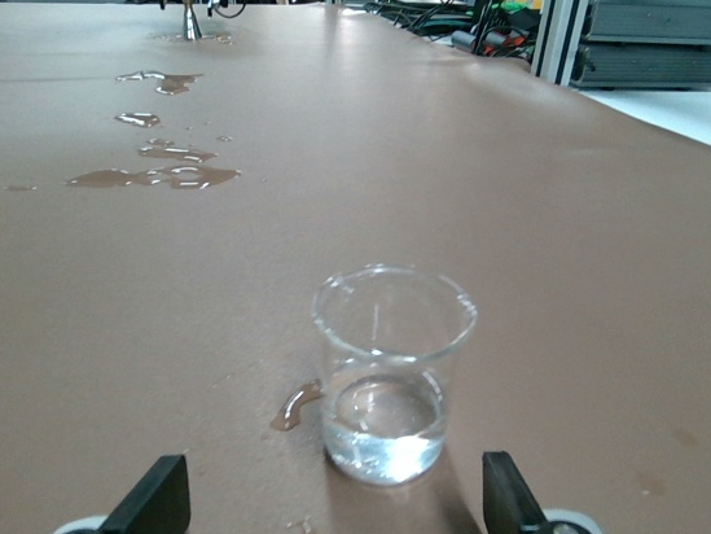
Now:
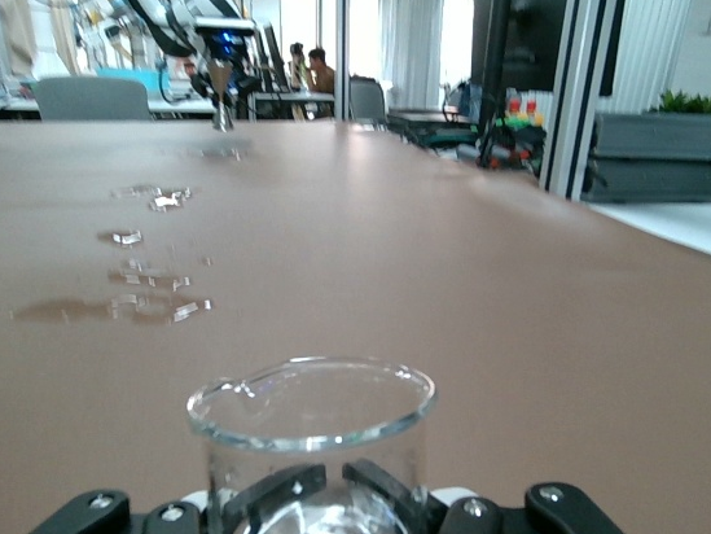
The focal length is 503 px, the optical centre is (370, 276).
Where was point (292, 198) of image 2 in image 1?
[292, 83]
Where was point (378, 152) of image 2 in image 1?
[372, 37]
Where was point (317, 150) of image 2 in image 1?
[310, 35]
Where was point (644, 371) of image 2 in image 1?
[604, 224]
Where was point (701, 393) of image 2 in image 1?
[647, 239]
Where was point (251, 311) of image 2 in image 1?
[273, 179]
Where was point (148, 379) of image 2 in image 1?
[198, 228]
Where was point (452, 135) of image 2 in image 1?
[447, 19]
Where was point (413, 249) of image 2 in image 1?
[411, 129]
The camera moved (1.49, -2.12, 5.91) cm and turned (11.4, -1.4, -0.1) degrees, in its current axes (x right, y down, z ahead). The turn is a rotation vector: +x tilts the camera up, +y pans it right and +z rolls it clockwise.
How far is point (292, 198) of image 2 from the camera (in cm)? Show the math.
Match in image 1: (292, 83)
Lens distortion: small
Without the rotation = (292, 83) rotated by (-11.4, 1.4, 0.1) degrees = (309, 191)
Parallax in x = 309 − 292 = 17 px
Pixels from centre = 309 − 370 = -61 px
Depth = (focal length × move right − pixels from centre × move ahead) ÷ parallax = (503 × 1.49 − (-61) × 5.91) ÷ 17 = (749.47 − (-360.51)) ÷ 17 = 1109.98 ÷ 17 = 65.3 cm
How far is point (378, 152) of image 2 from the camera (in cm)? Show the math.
Match in image 1: (372, 37)
Lens distortion: small
Without the rotation = (372, 37) rotated by (-11.4, 1.4, 0.1) degrees = (384, 150)
Parallax in x = 384 − 378 = 6 px, too small to triangulate
Depth by eye ≈ 107.3 cm
